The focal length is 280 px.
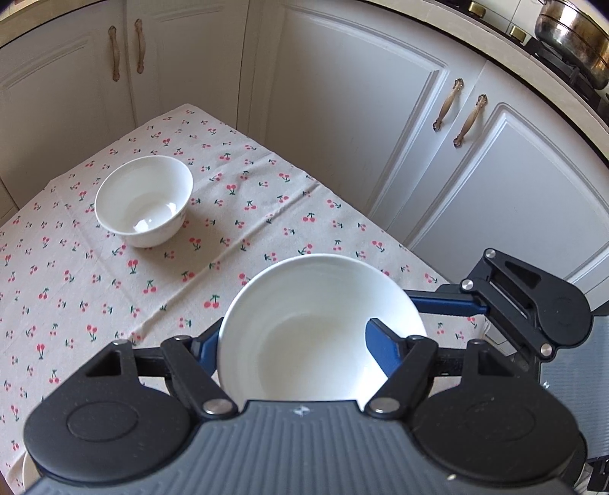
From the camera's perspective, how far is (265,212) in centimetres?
33.0

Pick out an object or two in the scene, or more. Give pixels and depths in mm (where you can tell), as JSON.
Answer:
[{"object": "smaller white bowl", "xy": [144, 200], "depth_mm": 296}, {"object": "large white bowl", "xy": [319, 327], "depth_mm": 160}, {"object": "steel pot", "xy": [571, 34]}, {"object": "cherry-print tablecloth", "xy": [113, 289], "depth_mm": 243}]

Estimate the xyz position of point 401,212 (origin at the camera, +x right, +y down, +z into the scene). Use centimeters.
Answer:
(27.5, -11.9, 75.0)

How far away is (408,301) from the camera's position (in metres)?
0.146

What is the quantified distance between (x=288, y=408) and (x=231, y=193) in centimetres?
31.2

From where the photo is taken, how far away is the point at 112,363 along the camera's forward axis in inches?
2.98

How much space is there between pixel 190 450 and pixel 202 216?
29.6cm

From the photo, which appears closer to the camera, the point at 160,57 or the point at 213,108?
the point at 160,57

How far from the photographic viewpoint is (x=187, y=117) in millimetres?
409

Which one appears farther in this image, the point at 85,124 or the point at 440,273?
the point at 440,273

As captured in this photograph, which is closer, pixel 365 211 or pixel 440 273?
pixel 440 273

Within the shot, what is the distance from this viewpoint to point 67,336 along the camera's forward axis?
206 mm

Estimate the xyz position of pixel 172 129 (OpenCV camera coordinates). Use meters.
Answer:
(-0.206, -0.200, 0.385)

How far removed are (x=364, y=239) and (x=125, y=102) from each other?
2.098 ft

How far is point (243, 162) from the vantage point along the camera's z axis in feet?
1.206

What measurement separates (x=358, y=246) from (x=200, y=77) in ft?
2.254

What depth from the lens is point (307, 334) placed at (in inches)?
6.10

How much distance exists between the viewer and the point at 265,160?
0.379 meters
